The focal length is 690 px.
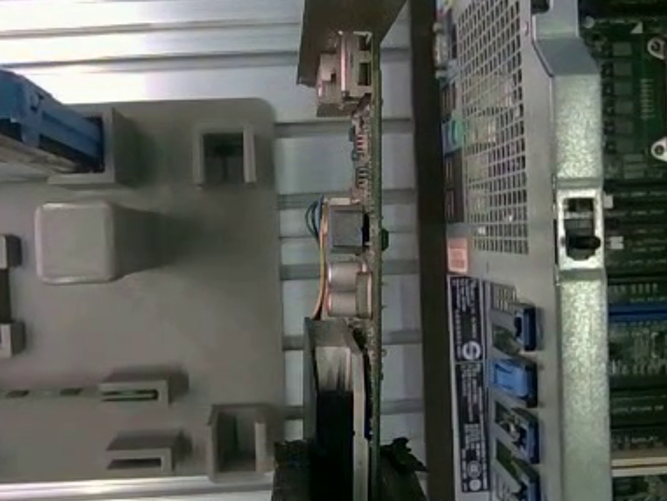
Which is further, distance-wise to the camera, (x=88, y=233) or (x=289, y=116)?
(x=289, y=116)

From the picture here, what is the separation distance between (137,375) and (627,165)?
29.2 centimetres

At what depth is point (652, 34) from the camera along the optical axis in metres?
0.377

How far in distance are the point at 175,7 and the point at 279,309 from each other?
17.7 cm

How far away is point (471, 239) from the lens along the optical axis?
0.330 metres

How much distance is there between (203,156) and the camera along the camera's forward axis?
0.341 metres

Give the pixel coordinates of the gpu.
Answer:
(345, 265)

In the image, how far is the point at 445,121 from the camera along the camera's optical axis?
369 millimetres

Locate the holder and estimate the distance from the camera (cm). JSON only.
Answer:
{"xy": [84, 352], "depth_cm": 37.7}

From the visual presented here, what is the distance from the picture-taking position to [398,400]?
0.395 meters

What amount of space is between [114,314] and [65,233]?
15.0 centimetres

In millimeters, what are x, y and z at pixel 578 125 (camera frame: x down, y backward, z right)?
(-40, -224, 79)

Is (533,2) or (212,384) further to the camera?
(212,384)

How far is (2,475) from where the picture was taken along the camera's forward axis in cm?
37.3

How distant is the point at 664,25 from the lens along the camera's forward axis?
37.7cm

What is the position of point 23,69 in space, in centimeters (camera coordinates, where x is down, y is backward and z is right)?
(-10.1, -37.8, -17.3)

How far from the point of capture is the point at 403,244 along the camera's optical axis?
0.393 m

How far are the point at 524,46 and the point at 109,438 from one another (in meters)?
0.290
